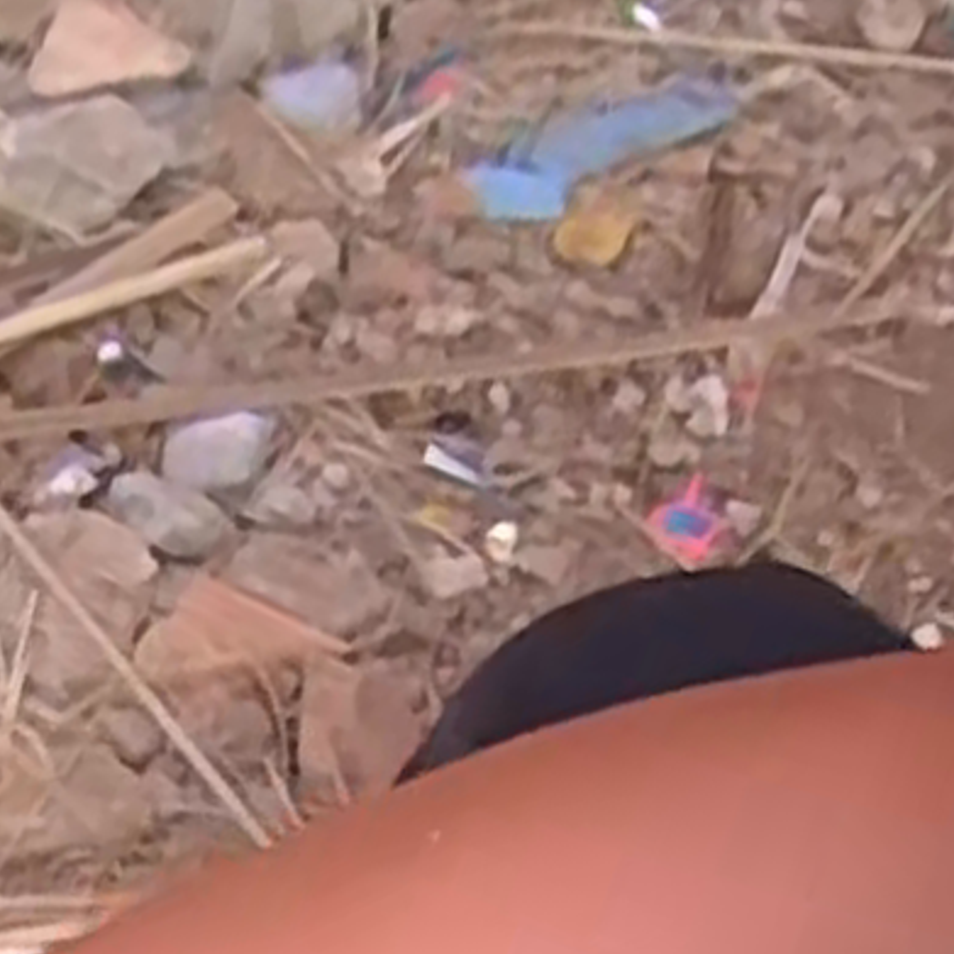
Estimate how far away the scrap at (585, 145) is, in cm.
111.3
